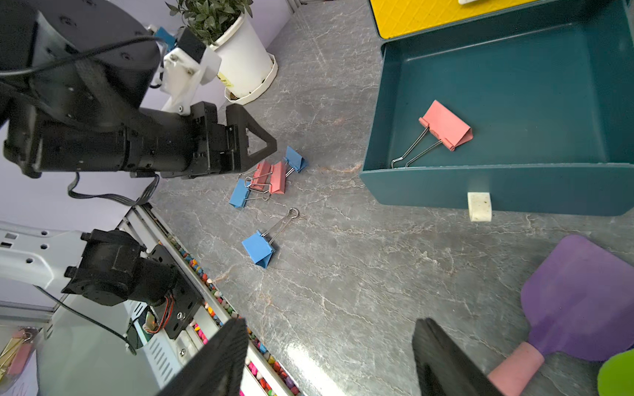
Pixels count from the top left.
Going by depth from the camera, is the spot at pixel (x=82, y=348) the nearer one relative to the spot at pixel (x=608, y=136)? Format: JSON
Answer:
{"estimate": false}
Is the spot at pixel (x=319, y=34) at less than 41 cm from the camera? Format: JSON
Answer:
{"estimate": false}
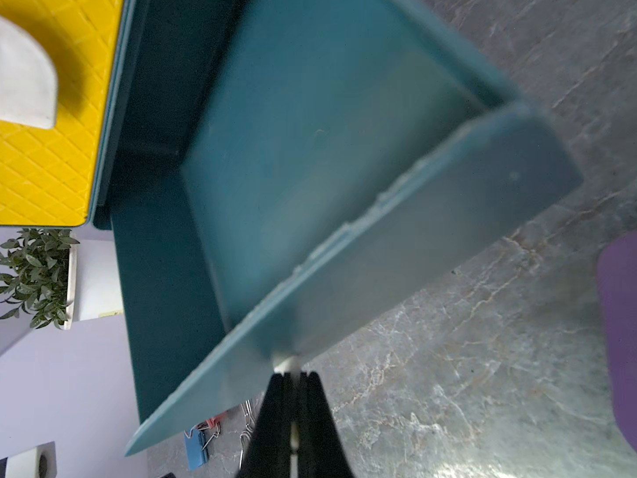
Going by depth from the camera, is the spot at pixel (x=516, y=266) the nearer one relative to the spot at pixel (x=286, y=460)? Format: JSON
Answer:
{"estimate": false}
Is the spot at pixel (x=102, y=422) at less than 38 cm from the camera? Format: JSON
Answer:
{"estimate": false}
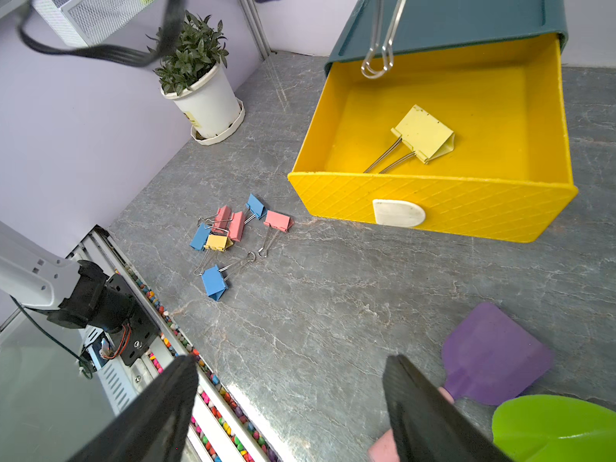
Going by depth from the camera, is the spot at pixel (x=552, y=417) the nearer one relative to the spot at pixel (x=305, y=310)? Format: JSON
Answer:
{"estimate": true}
Is the spot at pixel (x=220, y=389) at less than 20 cm from the camera? Format: JSON
Answer:
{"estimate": false}
